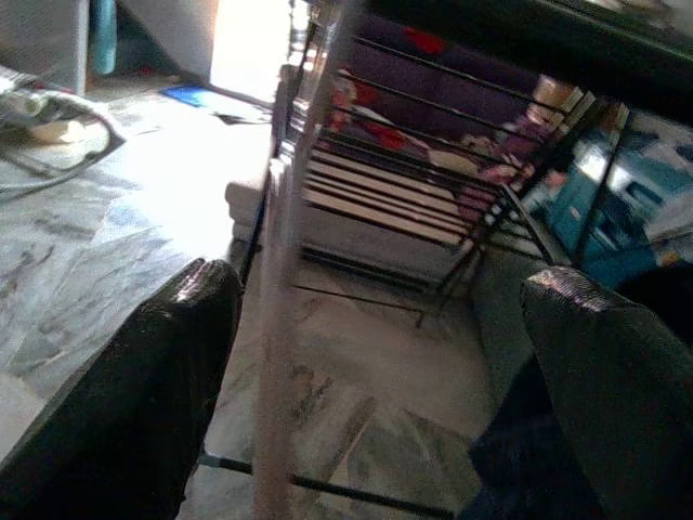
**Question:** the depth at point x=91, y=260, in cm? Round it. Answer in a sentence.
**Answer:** The depth of point x=91, y=260 is 113 cm.

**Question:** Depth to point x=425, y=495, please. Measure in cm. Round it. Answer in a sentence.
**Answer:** The camera is separated from point x=425, y=495 by 86 cm.

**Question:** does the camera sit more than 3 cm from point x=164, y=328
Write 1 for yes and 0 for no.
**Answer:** 1

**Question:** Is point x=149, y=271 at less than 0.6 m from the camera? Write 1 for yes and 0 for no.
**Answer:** 0

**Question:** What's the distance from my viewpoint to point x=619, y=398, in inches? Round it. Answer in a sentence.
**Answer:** Along the camera's viewing axis, point x=619, y=398 is 3 in out.

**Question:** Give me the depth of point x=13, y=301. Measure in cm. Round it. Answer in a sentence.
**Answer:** From the lens, point x=13, y=301 is about 96 cm away.

